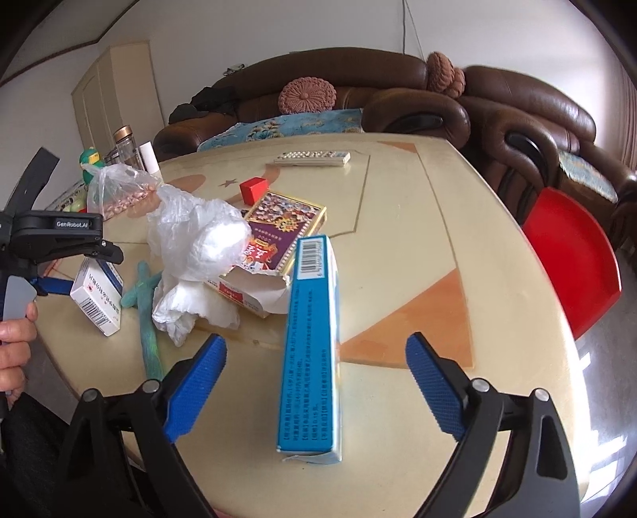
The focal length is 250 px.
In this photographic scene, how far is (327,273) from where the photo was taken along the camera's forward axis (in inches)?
4.51

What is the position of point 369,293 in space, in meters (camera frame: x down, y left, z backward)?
(0.018, -0.041, -0.184)

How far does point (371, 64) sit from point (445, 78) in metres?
0.483

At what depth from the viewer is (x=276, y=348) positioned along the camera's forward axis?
157mm

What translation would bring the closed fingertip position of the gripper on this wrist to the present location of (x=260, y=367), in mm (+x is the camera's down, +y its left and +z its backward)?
(27, 37, -17)

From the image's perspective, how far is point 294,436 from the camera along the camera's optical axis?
2.41 inches

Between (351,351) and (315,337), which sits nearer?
(315,337)

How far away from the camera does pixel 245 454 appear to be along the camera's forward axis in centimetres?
10.3

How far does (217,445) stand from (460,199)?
370 millimetres

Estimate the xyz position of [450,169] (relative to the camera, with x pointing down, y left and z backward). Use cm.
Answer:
(-18.0, -24.6, -37.0)

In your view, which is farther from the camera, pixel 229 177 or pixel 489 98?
pixel 489 98

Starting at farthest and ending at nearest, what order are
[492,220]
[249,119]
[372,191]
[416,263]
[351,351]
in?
[249,119] > [372,191] > [492,220] > [416,263] > [351,351]

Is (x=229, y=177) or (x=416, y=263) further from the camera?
(x=229, y=177)

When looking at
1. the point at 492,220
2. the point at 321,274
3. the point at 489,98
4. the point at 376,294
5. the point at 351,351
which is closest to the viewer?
the point at 321,274

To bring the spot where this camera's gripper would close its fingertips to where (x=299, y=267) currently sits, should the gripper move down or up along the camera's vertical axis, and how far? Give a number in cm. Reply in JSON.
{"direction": "up", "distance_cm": 3.7}

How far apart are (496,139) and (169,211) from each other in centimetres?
119.1

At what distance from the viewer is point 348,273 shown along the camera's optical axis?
0.202m

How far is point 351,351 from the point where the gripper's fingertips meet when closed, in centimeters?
3.3

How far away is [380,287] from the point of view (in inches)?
7.37

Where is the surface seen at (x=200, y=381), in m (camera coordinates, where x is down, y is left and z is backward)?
(0.044, 0.045, -0.082)

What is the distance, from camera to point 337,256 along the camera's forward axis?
0.221 m

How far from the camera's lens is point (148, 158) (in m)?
0.633

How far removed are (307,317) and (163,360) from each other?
136 mm

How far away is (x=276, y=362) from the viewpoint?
0.149 metres

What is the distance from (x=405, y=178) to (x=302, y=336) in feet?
1.097

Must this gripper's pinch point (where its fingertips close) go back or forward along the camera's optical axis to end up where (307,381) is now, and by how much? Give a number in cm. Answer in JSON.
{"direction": "back", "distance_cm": 5.4}

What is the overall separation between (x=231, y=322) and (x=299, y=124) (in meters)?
1.159
